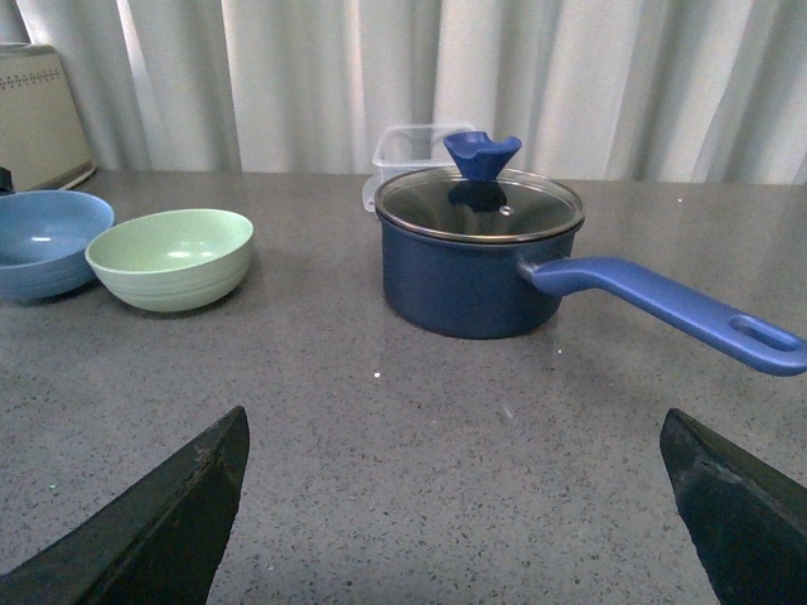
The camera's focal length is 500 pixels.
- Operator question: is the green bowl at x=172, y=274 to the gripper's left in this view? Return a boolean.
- True
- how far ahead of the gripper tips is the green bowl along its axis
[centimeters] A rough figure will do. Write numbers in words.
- Twenty-six centimetres.
